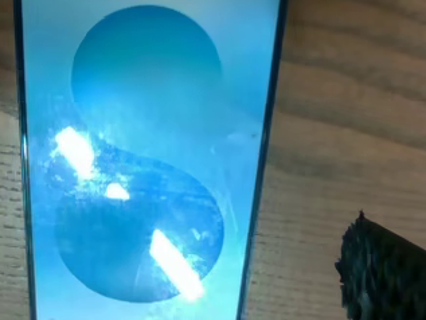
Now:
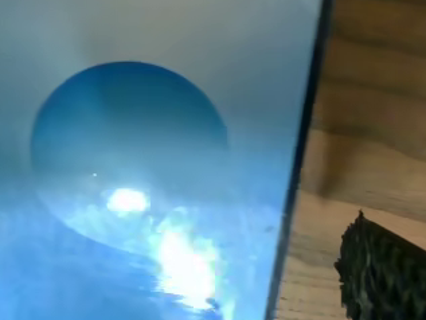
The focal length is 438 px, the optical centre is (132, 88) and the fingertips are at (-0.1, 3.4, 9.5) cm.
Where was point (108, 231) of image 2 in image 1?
[130, 141]
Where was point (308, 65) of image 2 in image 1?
[279, 7]
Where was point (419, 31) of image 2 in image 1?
out of view
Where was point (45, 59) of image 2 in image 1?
[86, 4]
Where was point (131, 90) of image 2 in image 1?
[149, 28]
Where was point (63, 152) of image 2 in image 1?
[96, 80]
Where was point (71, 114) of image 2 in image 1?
[104, 49]
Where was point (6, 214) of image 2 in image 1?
[52, 134]
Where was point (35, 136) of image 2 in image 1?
[76, 67]
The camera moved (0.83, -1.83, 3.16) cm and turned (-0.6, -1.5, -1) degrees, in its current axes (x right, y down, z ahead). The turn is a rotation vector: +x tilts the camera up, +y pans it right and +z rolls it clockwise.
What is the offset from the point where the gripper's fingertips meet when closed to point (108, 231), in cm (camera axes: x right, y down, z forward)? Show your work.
In image 1: (130, 141)
Lens distortion: small
With the camera's turn undone = (130, 141) rotated by (0.6, 1.5, 1) degrees = (141, 136)
Shift in y = 136 - 231 = -95 px
Pixels from centre = 136 - 88 = 48 px
Depth = (focal length * move down - pixels from centre * move ahead) / shift = (438 * (-1.83) - 48 * 3.16) / (-95) = (-801.54 - 151.68) / (-95) = -953.22 / (-95) = 10.0 cm
Right of the camera = (x - centre x) * depth / focal length = (108 - 132) * 10.0 / 438 = -0.5 cm
Down from the camera = (y - centre y) * depth / focal length = (231 - 88) * 10.0 / 438 = 3.3 cm
Offset = (right, down, depth) - fingertips = (-0.5, 3.3, 10.0) - (-0.1, 3.4, 9.5) = (-0.4, -0.1, 0.5) cm
Between the fingers? yes
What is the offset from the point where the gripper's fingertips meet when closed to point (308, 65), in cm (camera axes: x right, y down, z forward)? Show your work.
In image 1: (279, 7)
Lens distortion: small
With the camera's turn undone = (279, 7) rotated by (0.6, 1.5, 1) degrees = (294, 4)
Shift in y = 4 - 65 = -61 px
Pixels from centre = 4 - 88 = -84 px
Depth = (focal length * move down - pixels from centre * move ahead) / shift = (438 * (-1.83) - (-84) * 3.16) / (-61) = (-801.54 - (-265.44)) / (-61) = -536.1 / (-61) = 8.8 cm
Right of the camera = (x - centre x) * depth / focal length = (308 - 132) * 8.8 / 438 = 3.5 cm
Down from the camera = (y - centre y) * depth / focal length = (65 - 88) * 8.8 / 438 = -0.5 cm
Offset = (right, down, depth) - fingertips = (3.5, -0.5, 8.8) - (-0.1, 3.4, 9.5) = (3.6, -3.9, -0.7) cm
Between the fingers? no
